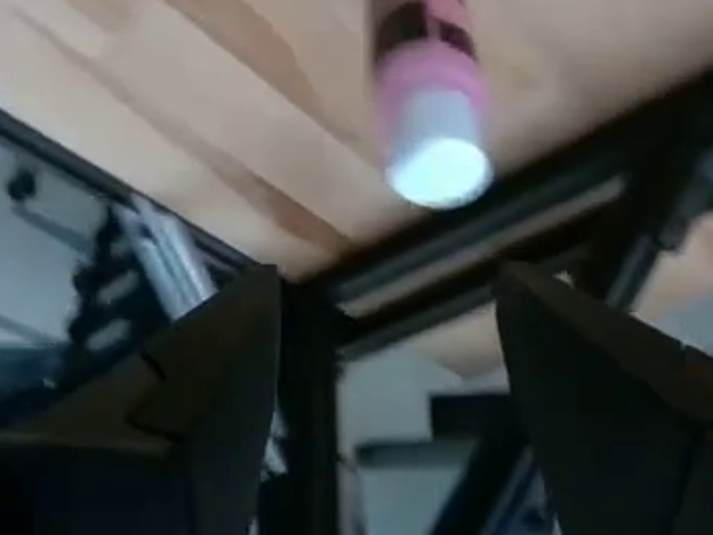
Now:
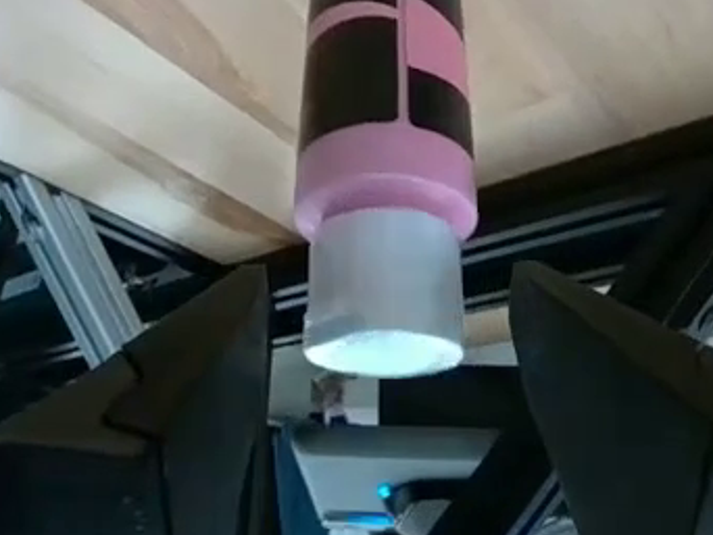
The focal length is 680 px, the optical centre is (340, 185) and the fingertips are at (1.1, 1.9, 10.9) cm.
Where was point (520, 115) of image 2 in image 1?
[521, 102]
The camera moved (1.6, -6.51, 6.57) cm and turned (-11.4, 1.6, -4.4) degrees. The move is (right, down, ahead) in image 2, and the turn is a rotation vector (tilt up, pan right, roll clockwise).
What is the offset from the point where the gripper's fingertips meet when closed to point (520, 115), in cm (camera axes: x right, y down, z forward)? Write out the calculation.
Same point in image 1: (521, 102)
Lens distortion: small
With the camera's turn undone = (521, 102) rotated by (11.4, -1.6, 4.4) degrees = (520, -25)
Parallax in y = -25 - 115 = -140 px
Pixels from centre = -25 - 185 = -210 px
Depth = (focal length * move down - pixels from centre * move ahead) / parallax = (680 * (-6.51) - (-210) * 6.57) / (-140) = (-4426.8 - (-1379.7)) / (-140) = -3047.1 / (-140) = 21.8 cm
Right of the camera = (x - centre x) * depth / focal length = (520 - 340) * 21.8 / 680 = 5.8 cm
Down from the camera = (y - centre y) * depth / focal length = (115 - 185) * 21.8 / 680 = -2.2 cm
From the fingertips = (right, down, depth) - fingertips = (5.8, -2.2, 21.8) - (1.1, 1.9, 10.9) = (4.7, -4.1, 10.9) cm
Between the fingers? no
